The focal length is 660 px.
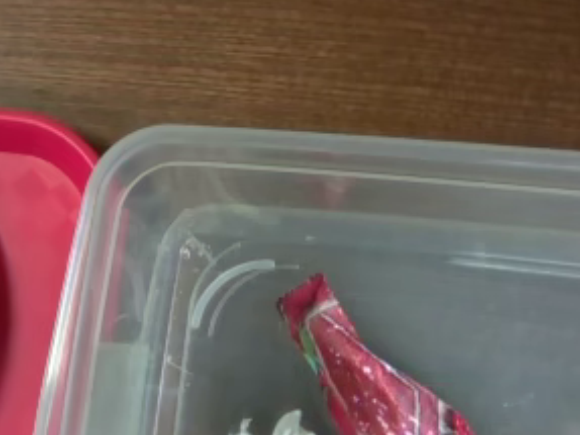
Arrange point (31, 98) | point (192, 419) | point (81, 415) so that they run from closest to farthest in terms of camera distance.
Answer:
point (81, 415) < point (192, 419) < point (31, 98)

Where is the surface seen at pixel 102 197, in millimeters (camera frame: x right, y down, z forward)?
(-44, -5, 149)

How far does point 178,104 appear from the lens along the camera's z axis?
261 millimetres

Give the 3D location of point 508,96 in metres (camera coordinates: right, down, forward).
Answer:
(0.080, -0.046, 0.270)

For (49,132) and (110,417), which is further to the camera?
(49,132)

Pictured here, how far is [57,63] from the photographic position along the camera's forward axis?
0.260 m

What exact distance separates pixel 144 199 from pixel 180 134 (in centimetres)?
2.1

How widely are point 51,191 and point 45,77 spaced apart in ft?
0.163

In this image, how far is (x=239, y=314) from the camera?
0.797ft

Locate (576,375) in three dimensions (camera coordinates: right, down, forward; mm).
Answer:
(96, 54, 248)

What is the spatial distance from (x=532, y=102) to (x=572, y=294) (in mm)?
73

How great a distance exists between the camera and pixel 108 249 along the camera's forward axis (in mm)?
150

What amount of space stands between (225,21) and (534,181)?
15.3 cm

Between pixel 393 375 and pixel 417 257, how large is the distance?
0.145ft

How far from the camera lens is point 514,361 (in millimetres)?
247

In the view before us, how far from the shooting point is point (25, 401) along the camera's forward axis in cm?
23.4

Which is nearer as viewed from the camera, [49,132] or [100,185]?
[100,185]

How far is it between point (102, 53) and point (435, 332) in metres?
0.168

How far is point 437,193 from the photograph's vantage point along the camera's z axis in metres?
0.171

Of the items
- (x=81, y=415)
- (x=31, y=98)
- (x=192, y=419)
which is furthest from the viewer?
(x=31, y=98)

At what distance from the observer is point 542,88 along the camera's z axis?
27.1cm

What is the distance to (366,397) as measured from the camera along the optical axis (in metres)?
0.228
